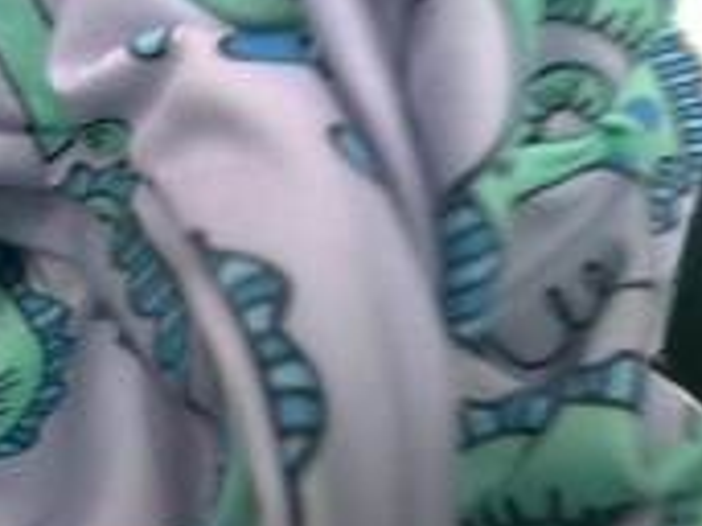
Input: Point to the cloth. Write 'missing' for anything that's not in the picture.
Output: 268,100
